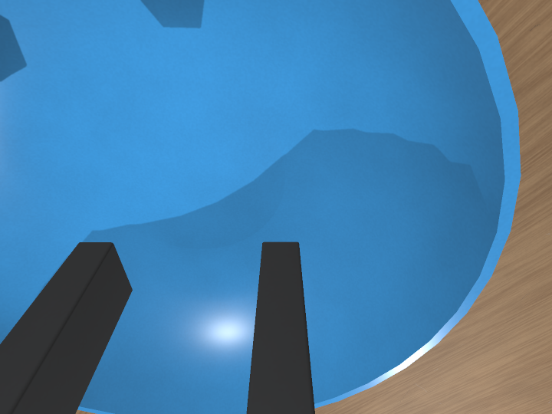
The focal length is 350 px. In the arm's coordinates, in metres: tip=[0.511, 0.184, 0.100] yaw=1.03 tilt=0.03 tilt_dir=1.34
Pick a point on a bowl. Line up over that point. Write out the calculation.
Bowl: at (251, 163)
Spot straight below the gripper: (215, 185)
Offset right in the image ≈ 0.013 m
Offset up in the image ≈ 0.009 m
Image right, in the arm's axes = (cos(yaw), sin(yaw)) = (cos(1.03), sin(1.03)) = (0.515, 0.857)
Image up, in the arm's axes = (-sin(yaw), cos(yaw)) = (-0.857, 0.515)
Move = offset right * image right + offset up * image up = 0.013 * (0.515, 0.857) + 0.009 * (-0.857, 0.515) = (-0.001, 0.016) m
Target = tip + move = (0.511, 0.184) + (-0.001, 0.016) = (0.510, 0.200) m
Length of the move = sqrt((-0.001)^2 + 0.016^2) = 0.016 m
Lined up before the move (within 0.02 m)? 0.016 < 0.02, so yes
